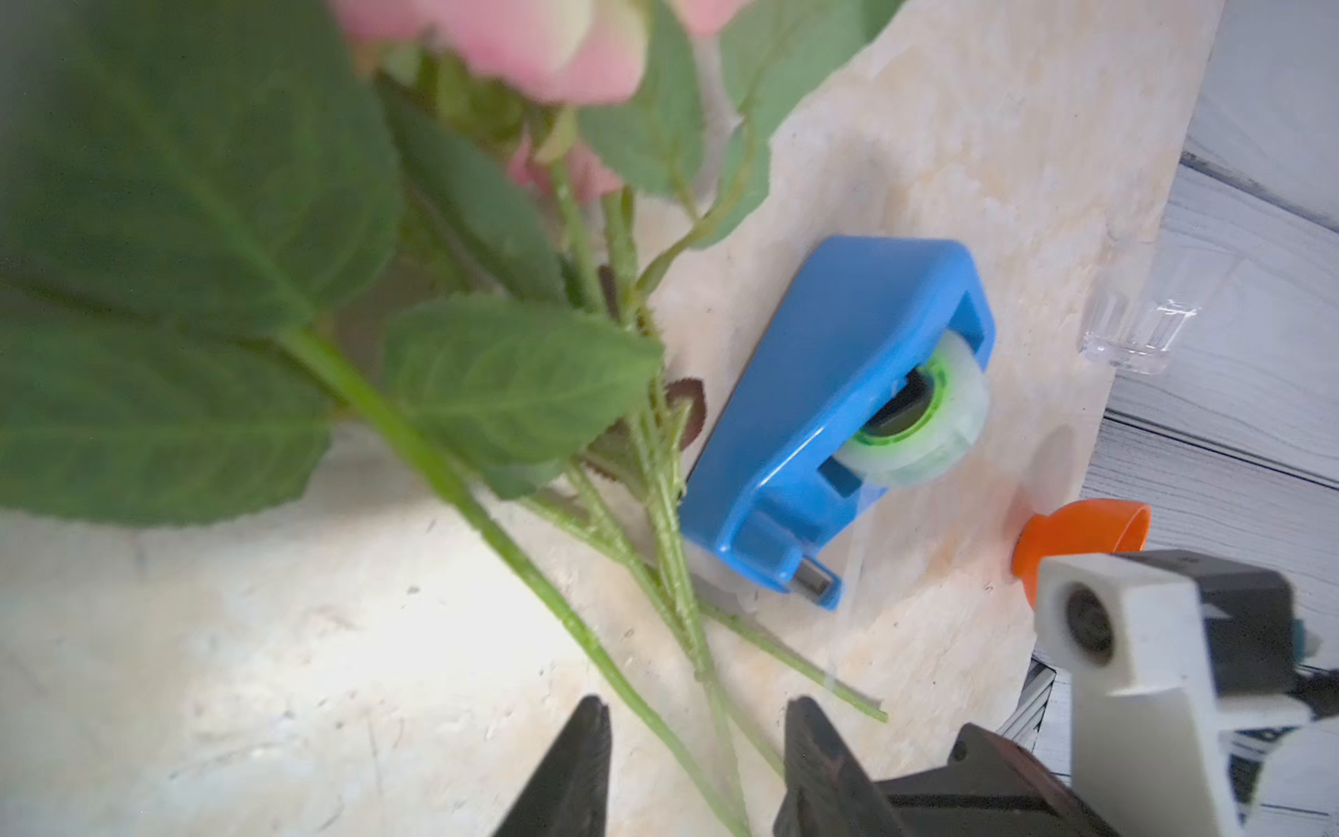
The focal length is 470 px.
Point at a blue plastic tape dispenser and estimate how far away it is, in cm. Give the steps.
Location: (858, 405)
Endpoints: (762, 584), (950, 240)
Span in the image = √((950 - 762)² + (584 - 240)²) = 392 px
Physical span ≈ 11.1 cm
Distance = focal length · physical span / span in the image = 470 · 11.1 / 392 = 13.3 cm
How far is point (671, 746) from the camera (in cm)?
18.5
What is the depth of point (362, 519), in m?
0.105
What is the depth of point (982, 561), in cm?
35.5
